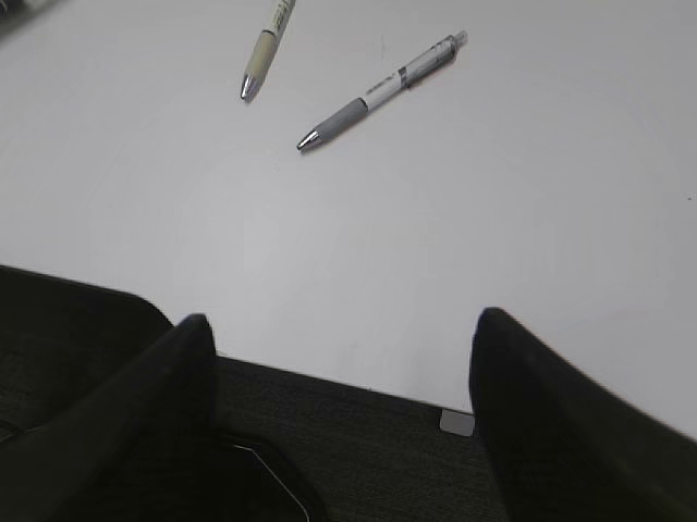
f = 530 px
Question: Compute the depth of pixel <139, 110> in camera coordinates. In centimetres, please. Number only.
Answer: 35.9

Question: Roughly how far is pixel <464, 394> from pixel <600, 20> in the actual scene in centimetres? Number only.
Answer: 27.8

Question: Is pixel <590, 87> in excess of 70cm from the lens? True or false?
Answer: False

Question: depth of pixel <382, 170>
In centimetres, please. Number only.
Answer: 34.1

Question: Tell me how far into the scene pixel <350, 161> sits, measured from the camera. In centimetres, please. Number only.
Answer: 34.4

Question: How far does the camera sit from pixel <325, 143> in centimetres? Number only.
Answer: 34.8

